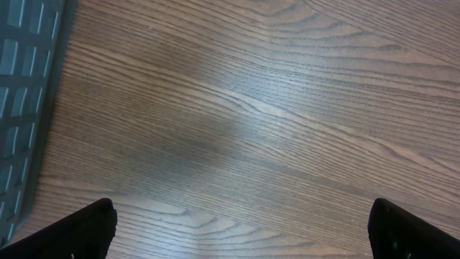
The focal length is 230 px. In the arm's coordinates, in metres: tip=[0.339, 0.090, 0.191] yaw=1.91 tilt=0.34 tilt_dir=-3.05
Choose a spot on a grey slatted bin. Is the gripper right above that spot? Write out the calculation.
Grey slatted bin: pixel (36, 20)
Going straight down, the gripper lands at: (216, 137)
Error right in the picture ≈ -0.149 m
Error up in the picture ≈ 0.109 m
Picture right, in the arm's axes = (cos(yaw), sin(yaw)) = (cos(1.91), sin(1.91)) = (-0.333, 0.943)
Picture up, in the arm's axes = (-sin(yaw), cos(yaw)) = (-0.943, -0.333)
Move = error right × picture right + error up × picture up = -0.149 × (-0.333, 0.943) + 0.109 × (-0.943, -0.333) = (-0.053, -0.177) m
Target = tip + move = (0.339, 0.090) + (-0.053, -0.177) = (0.286, -0.087) m
Length of the move = √((-0.053)² + (-0.177)²) = 0.185 m
Lined up (within 0.02 m)? 0.185 ≥ 0.02, so no
